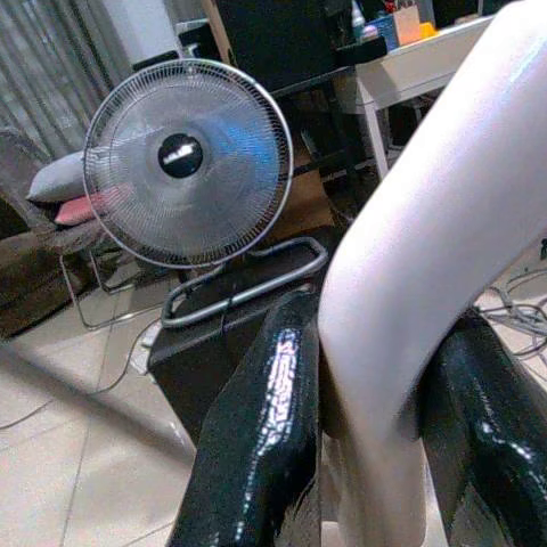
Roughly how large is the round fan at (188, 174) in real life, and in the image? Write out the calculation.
Actual size ≈ 42.5 cm
Opposite edges: (188, 59), (188, 267)
Size in pixels = 267 - 59 = 208 px
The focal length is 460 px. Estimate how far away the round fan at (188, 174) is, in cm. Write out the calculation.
Distance from the camera = focal length · actual size / size in pixels = 460 · 42.5 / 208 = 94.0 cm
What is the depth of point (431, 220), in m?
0.065
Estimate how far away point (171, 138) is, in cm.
90.7
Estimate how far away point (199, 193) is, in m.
0.930
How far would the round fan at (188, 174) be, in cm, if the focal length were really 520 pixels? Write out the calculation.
Distance from the camera = focal length · actual size / size in pixels = 520 · 42.5 / 208 = 106.2 cm
